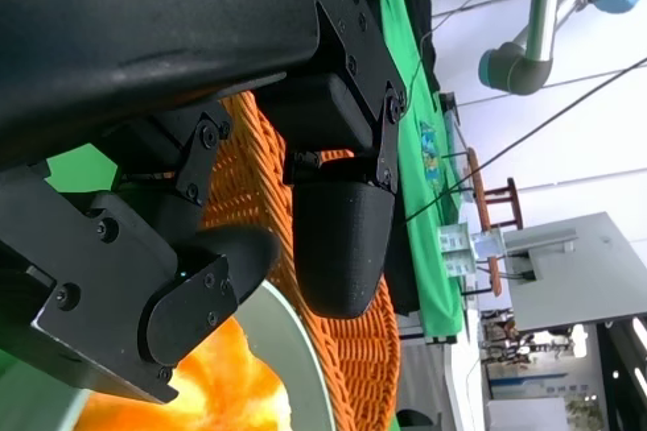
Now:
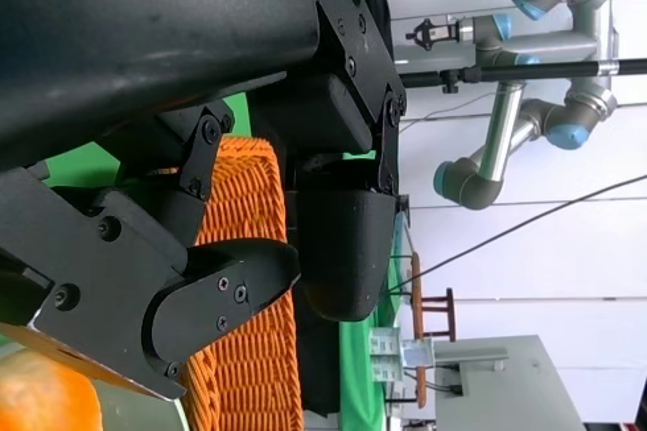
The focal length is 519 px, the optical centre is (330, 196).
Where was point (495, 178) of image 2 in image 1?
[544, 58]
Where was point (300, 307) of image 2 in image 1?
hidden
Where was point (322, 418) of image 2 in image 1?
[404, 317]
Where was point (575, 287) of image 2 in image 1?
[639, 158]
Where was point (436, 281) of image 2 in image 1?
[495, 173]
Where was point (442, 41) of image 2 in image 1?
out of view
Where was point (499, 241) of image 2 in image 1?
[554, 124]
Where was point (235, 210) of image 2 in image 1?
hidden
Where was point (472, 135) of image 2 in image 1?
[512, 16]
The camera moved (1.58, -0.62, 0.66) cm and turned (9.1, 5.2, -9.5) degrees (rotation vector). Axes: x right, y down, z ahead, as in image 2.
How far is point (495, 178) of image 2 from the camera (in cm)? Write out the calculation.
Match in image 1: (544, 58)
Lens distortion: small
Without the rotation = (544, 58) rotated by (-9.1, -5.2, 9.5) degrees = (499, 177)
Disparity in x = 499 - 495 = 4 px, too small to triangulate
Depth by eye ~ 141.2 cm
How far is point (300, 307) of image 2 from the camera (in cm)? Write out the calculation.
Match in image 1: hidden, so can't triangulate
Depth by eye ~ 92.2 cm
